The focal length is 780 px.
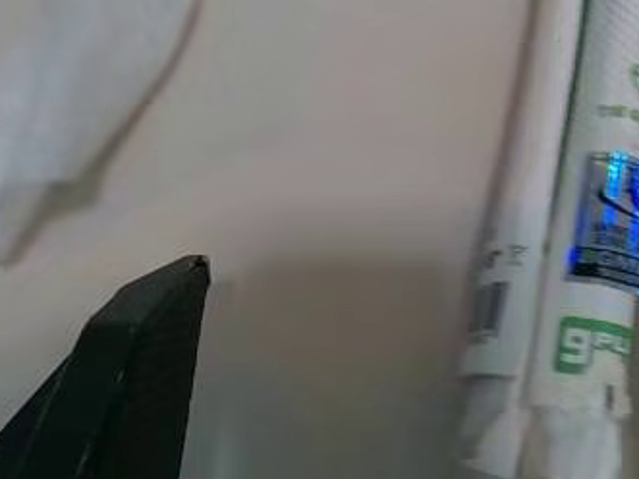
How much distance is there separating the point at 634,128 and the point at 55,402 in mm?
95

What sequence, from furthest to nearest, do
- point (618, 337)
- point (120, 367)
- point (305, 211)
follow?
1. point (305, 211)
2. point (618, 337)
3. point (120, 367)

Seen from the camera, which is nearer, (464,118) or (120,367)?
(120,367)

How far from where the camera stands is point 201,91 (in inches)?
6.15

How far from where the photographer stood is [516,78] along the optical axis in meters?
0.151

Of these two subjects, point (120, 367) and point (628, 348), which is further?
point (628, 348)

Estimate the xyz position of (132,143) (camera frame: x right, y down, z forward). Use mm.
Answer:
(-36, -19, 152)

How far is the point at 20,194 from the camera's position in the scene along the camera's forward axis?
0.478 ft

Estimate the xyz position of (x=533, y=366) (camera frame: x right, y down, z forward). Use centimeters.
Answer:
(3.1, 1.8, 11.3)

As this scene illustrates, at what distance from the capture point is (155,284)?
0.332ft

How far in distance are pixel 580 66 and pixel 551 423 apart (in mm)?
61

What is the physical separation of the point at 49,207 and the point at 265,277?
0.043 m

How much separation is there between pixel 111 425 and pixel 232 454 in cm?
5.5

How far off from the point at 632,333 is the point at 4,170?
0.115 meters

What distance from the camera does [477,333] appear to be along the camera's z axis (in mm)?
121

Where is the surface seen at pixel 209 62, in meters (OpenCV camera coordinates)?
(-0.022, -0.036, 0.159)

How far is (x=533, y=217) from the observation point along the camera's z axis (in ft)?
0.401

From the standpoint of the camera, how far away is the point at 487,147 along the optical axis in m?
0.146

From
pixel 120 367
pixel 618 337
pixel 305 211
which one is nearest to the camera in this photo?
pixel 120 367

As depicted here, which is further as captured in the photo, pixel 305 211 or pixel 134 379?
pixel 305 211

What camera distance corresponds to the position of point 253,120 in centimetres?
15.4

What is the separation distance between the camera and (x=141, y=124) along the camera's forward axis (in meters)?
0.153
